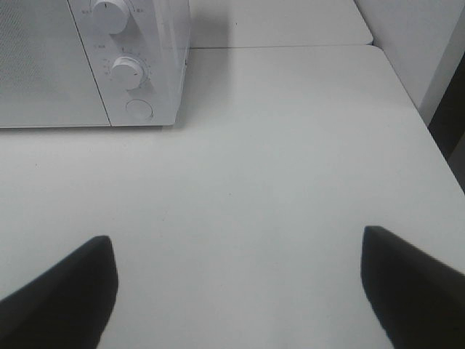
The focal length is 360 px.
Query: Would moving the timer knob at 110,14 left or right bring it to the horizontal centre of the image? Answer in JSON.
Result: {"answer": "right"}
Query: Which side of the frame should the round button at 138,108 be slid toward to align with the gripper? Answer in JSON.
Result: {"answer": "right"}
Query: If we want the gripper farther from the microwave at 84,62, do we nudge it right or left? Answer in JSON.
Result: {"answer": "right"}
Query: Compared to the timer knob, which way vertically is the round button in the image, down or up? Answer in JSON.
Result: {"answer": "down"}
